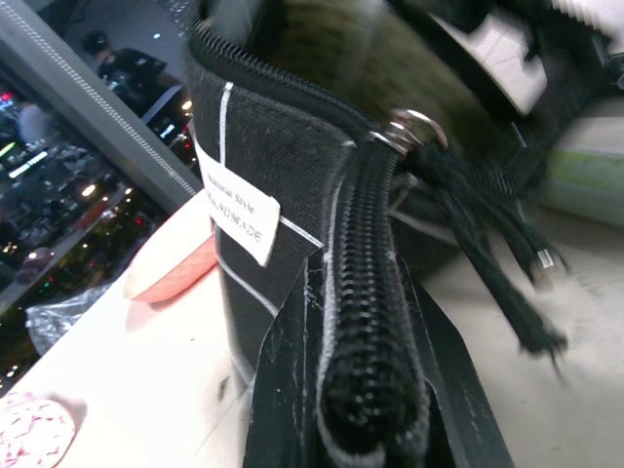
[INFO] measured depth of the spot at (243,262): 132 millimeters
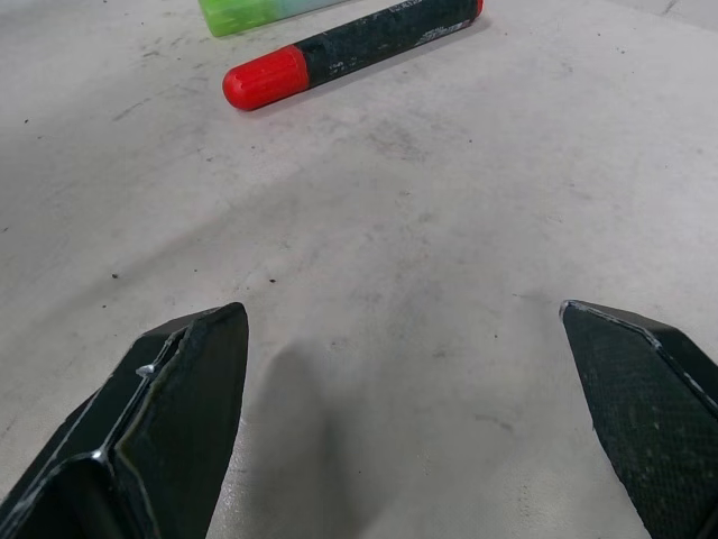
[INFO] measured depth of the spot at (58,375): 107 millimeters
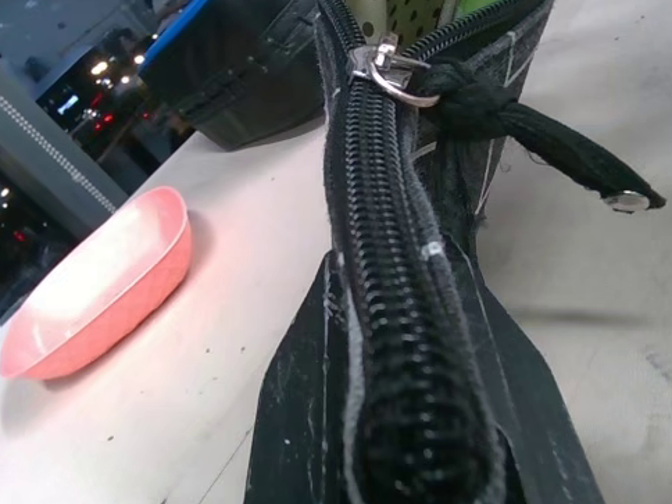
[INFO] measured depth of the spot at (229,128): 443 millimeters
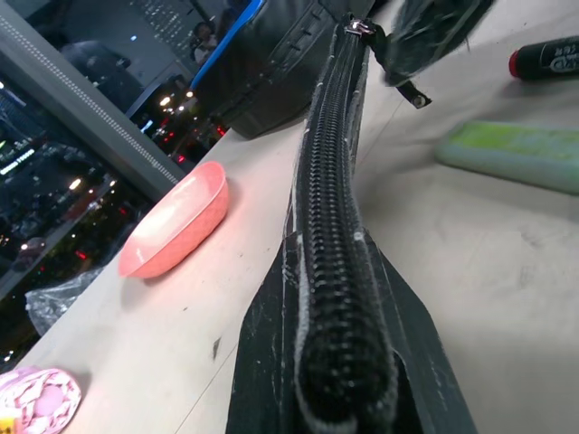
[INFO] measured depth of the spot at (178,367): 227 millimeters
